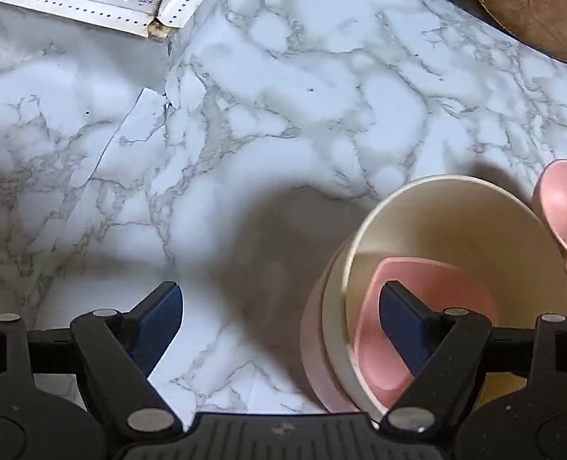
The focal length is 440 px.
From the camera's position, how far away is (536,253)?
6.87 inches

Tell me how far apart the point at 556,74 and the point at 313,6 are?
0.986ft

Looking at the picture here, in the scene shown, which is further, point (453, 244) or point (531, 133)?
point (531, 133)

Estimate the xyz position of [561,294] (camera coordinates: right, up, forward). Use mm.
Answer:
(120, -31, 165)

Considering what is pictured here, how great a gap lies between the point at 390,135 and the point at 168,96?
0.531 ft

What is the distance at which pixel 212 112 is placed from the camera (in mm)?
290

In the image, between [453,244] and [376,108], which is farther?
[376,108]

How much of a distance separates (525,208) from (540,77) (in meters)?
0.337

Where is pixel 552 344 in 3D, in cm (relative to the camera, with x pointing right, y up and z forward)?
(5.6, -2.5, 7.9)

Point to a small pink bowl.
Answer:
(429, 293)

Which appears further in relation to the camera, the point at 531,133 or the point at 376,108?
the point at 531,133

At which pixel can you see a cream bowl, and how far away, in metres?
[459,227], 0.185 metres

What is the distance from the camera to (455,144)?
1.082ft

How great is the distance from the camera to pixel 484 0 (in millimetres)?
395

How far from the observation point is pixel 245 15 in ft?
1.119

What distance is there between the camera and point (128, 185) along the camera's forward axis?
0.254 meters

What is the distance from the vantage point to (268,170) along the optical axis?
0.920ft

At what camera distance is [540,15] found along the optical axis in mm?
391

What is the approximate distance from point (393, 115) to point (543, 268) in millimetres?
189
